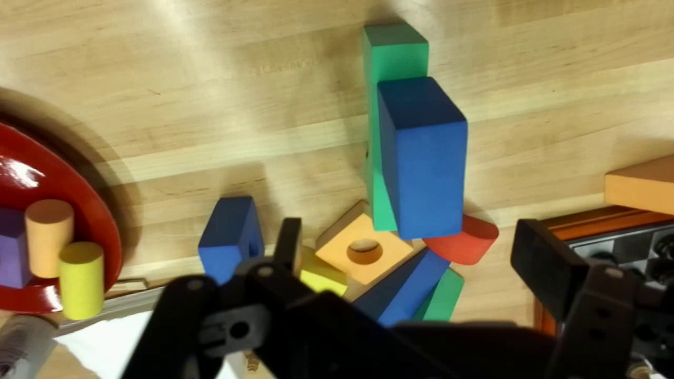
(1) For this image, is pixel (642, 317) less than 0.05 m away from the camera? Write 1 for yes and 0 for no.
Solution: 0
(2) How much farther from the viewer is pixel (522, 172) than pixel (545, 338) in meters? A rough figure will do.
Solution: 0.29 m
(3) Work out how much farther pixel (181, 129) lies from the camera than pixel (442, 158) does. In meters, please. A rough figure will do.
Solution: 0.15 m
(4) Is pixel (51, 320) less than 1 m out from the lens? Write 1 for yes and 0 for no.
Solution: 1
